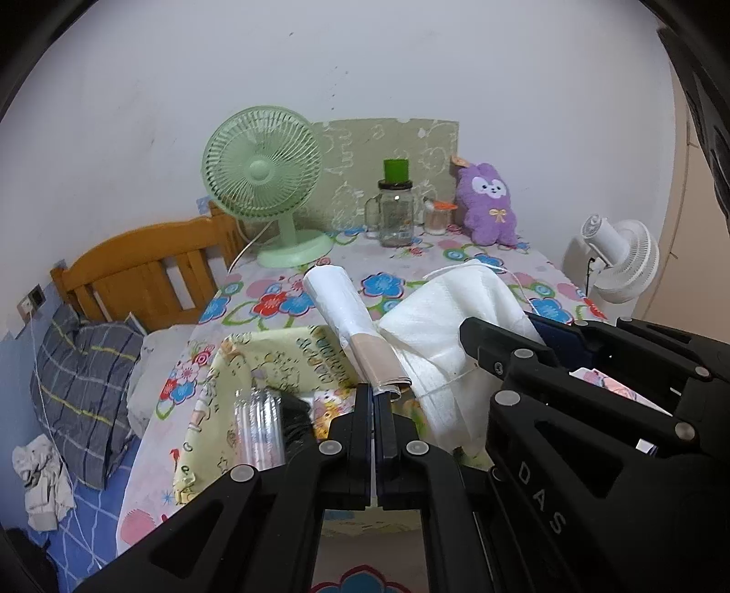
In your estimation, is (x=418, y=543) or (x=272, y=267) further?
(x=272, y=267)

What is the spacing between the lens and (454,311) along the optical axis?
0.443 ft

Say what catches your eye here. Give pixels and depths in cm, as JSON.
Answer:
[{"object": "yellow printed fabric box", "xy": [274, 351], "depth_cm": 24.0}, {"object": "wooden bed", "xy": [146, 269], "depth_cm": 65.0}, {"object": "green desk fan", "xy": [265, 174], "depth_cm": 38.8}]

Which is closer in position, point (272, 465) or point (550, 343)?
point (550, 343)

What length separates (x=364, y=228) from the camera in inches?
27.19

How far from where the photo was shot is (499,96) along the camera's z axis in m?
0.48

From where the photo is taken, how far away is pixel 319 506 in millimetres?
61

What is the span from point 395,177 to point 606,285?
69.1 centimetres

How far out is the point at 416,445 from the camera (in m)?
0.08

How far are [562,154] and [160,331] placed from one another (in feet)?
3.93

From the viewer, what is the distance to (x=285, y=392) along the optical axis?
250 mm

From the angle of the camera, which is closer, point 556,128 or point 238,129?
point 238,129

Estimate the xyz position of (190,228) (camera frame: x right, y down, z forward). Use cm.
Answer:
(-46.5, -23.8, 60.2)

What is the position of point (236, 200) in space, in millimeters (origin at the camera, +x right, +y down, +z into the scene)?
(-227, -204, 417)

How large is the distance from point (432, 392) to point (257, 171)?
1.388 ft

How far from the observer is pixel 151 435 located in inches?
9.54

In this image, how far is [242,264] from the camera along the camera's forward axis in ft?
1.90

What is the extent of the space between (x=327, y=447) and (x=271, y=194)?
449 mm
